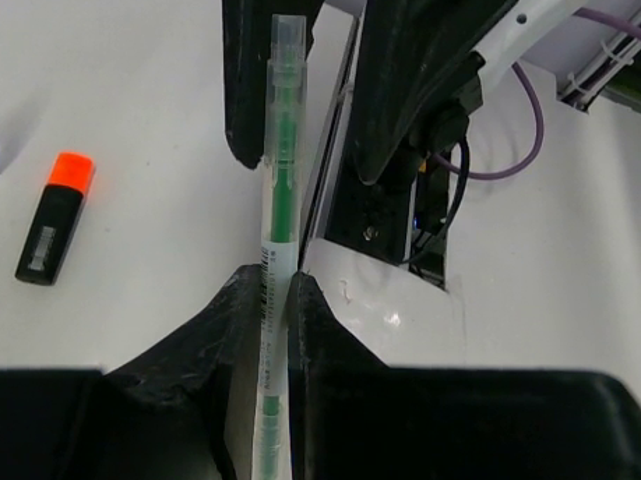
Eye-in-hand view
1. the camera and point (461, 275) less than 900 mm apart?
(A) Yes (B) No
(A) Yes
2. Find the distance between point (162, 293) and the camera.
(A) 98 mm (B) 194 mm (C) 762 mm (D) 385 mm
(D) 385 mm
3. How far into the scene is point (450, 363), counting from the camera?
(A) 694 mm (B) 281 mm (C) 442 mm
(C) 442 mm
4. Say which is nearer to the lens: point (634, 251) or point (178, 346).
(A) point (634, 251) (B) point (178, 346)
(B) point (178, 346)
